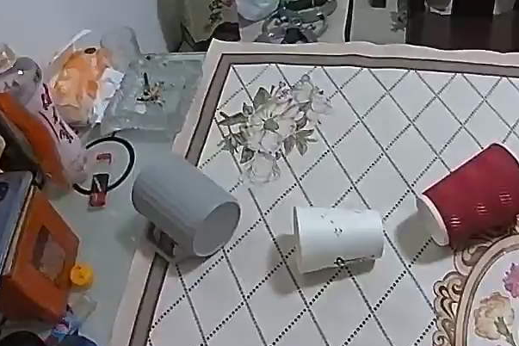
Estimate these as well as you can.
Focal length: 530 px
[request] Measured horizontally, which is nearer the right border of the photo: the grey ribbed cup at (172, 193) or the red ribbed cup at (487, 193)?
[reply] The red ribbed cup
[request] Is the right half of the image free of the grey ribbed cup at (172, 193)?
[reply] Yes
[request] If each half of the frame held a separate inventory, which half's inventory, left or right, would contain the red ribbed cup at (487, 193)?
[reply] Right
